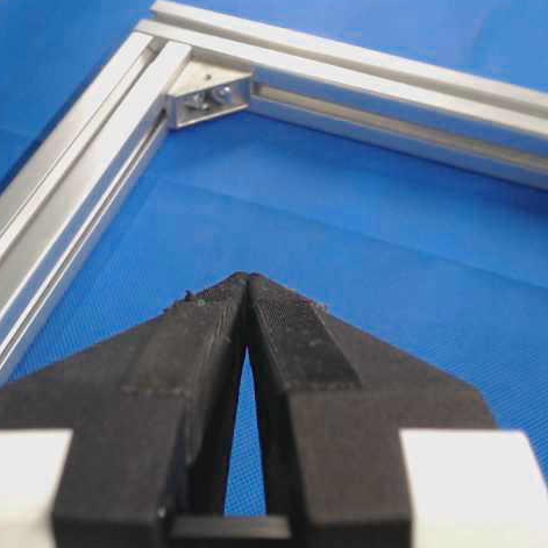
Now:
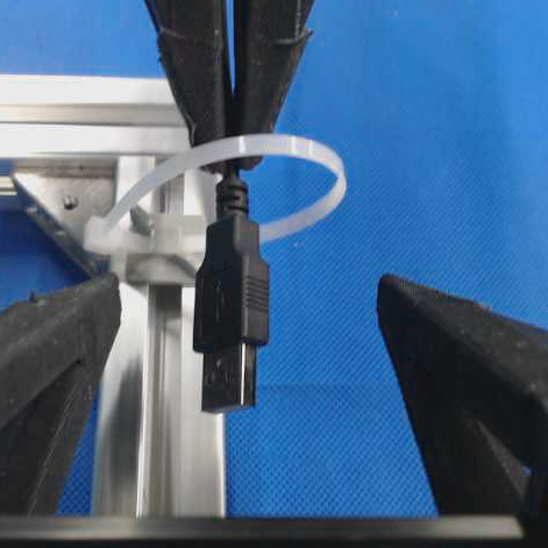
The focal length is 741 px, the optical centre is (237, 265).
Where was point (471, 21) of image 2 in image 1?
out of view
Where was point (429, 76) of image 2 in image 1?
out of view
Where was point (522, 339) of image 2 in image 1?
on the gripper
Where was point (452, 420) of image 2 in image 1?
on the gripper
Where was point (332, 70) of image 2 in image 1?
out of view
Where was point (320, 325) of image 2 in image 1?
out of view
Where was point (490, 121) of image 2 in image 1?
out of view
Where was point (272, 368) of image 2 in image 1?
out of view
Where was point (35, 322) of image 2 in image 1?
on the gripper
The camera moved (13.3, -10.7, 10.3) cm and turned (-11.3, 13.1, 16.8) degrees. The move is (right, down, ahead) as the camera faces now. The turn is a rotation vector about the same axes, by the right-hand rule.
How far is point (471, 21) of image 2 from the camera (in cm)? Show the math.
Same point in image 1: out of view, so can't triangulate
Depth ≈ 28.4 cm
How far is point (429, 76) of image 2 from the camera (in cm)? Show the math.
Same point in image 1: out of view, so can't triangulate
Depth ≈ 26.9 cm
